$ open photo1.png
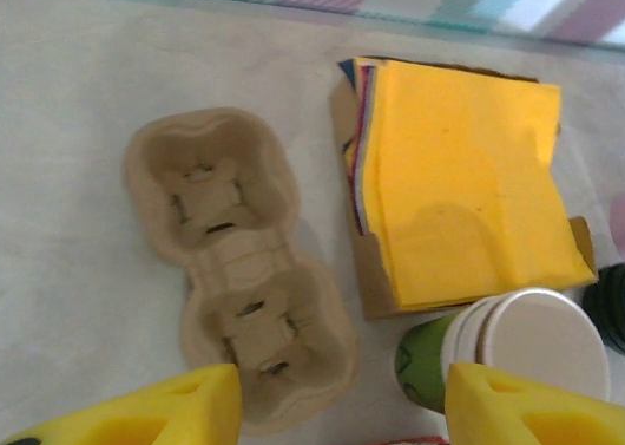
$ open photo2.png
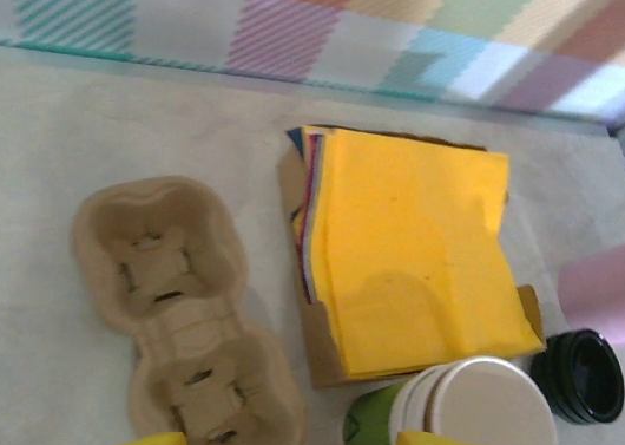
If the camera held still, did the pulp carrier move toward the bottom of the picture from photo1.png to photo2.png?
Yes.
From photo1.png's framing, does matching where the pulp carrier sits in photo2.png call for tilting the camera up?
Yes.
